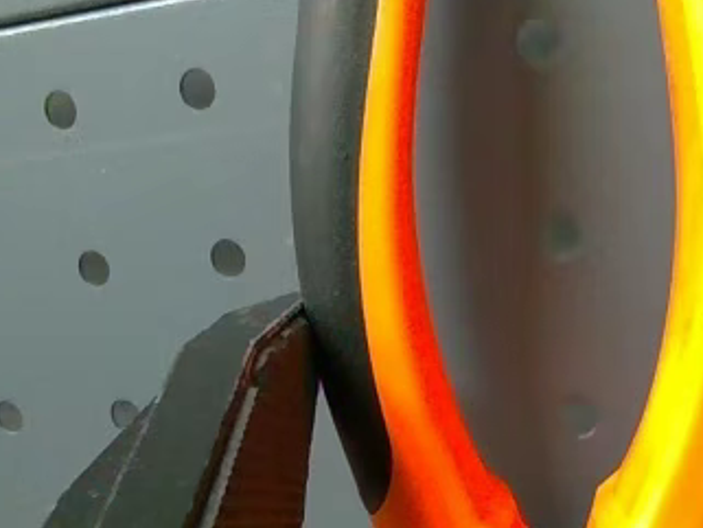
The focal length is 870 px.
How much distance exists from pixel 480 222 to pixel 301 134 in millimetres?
30

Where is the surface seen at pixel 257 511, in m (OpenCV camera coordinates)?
(-0.008, 0.021, 0.073)

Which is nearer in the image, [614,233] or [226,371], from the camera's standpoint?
[226,371]

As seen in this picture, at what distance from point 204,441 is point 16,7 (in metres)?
0.087

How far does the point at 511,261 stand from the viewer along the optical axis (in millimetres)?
107

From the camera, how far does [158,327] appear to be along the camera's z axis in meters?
0.132

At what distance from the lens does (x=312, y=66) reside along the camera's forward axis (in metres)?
0.087

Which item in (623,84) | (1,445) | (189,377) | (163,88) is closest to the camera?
(189,377)

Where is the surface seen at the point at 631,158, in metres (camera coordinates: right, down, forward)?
(0.033, -0.012, 0.098)

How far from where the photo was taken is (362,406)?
0.287ft

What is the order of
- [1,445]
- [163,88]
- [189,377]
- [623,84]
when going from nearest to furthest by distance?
[189,377] < [623,84] < [163,88] < [1,445]

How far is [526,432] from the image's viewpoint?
112 millimetres

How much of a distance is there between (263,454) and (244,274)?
51 mm

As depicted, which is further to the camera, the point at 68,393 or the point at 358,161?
the point at 68,393

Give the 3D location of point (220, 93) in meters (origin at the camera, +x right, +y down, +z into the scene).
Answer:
(-0.017, -0.023, 0.119)

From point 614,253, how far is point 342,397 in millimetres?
38

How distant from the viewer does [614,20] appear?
9.6 centimetres

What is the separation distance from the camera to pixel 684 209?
3.27 inches

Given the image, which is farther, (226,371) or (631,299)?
(631,299)

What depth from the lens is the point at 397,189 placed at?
8.6cm

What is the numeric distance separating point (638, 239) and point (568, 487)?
1.37 inches

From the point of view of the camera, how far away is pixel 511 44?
0.102 metres
